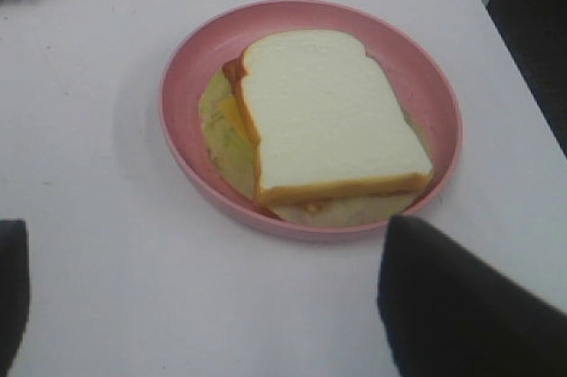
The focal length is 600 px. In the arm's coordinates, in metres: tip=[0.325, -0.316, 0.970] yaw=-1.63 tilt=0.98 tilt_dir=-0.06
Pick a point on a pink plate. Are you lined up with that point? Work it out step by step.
Pink plate: pixel (419, 85)
Spot straight below the gripper: below the picture
Gap right in the picture ~ 0.169 m
Gap up in the picture ~ 0.226 m
Picture right, in the arm's axes = (cos(yaw), sin(yaw)) = (cos(-1.63), sin(-1.63)) = (-0.059, -0.998)
Picture up, in the arm's axes = (-sin(yaw), cos(yaw)) = (0.998, -0.059)
Move = gap right * picture right + gap up * picture up = 0.169 * (-0.059, -0.998) + 0.226 * (0.998, -0.059) = (0.216, -0.182) m
Target = tip + move = (0.325, -0.316) + (0.216, -0.182) = (0.541, -0.498) m
Distance to move = sqrt(0.216**2 + (-0.182)**2) = 0.282 m
Lined up (within 0.02 m)? 0.282 >= 0.02, so no
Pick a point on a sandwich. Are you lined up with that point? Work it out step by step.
Sandwich: pixel (308, 133)
Spot straight below the gripper: below the picture
Gap right in the picture ~ 0.071 m
Gap up in the picture ~ 0.157 m
Picture right, in the arm's axes = (cos(yaw), sin(yaw)) = (cos(-1.63), sin(-1.63)) = (-0.059, -0.998)
Picture up, in the arm's axes = (-sin(yaw), cos(yaw)) = (0.998, -0.059)
Move = gap right * picture right + gap up * picture up = 0.071 * (-0.059, -0.998) + 0.157 * (0.998, -0.059) = (0.152, -0.080) m
Target = tip + move = (0.325, -0.316) + (0.152, -0.080) = (0.477, -0.396) m
Distance to move = sqrt(0.152**2 + (-0.080)**2) = 0.172 m
Lined up (within 0.02 m)? 0.172 >= 0.02, so no
